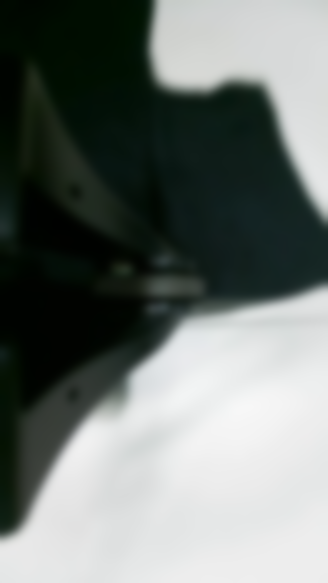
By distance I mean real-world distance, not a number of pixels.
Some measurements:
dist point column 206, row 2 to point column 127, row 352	35.7 cm
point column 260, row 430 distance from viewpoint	18.2 cm
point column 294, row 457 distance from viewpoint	18.0 cm
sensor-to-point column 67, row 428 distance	5.5 cm
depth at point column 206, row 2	24.5 cm
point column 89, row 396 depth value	6.2 cm
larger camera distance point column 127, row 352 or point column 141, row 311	Point column 141, row 311
